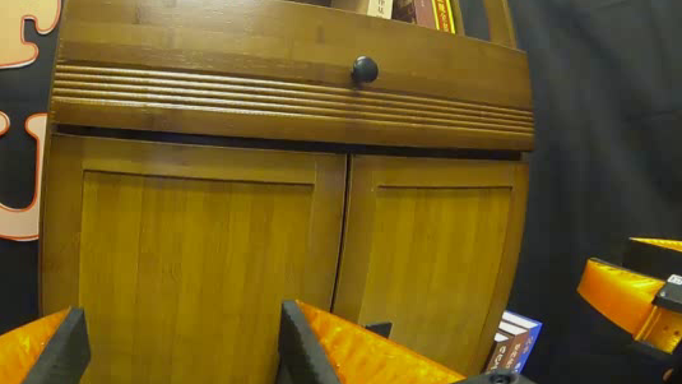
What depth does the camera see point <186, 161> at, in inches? About 12.6 inches
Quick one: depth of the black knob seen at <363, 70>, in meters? About 0.366 meters
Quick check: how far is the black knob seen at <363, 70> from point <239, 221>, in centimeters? About 19.2 centimeters
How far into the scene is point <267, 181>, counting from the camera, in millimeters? About 355 millimeters
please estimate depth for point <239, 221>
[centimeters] About 35.0 centimeters
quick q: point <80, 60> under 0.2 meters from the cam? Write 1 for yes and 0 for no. 0
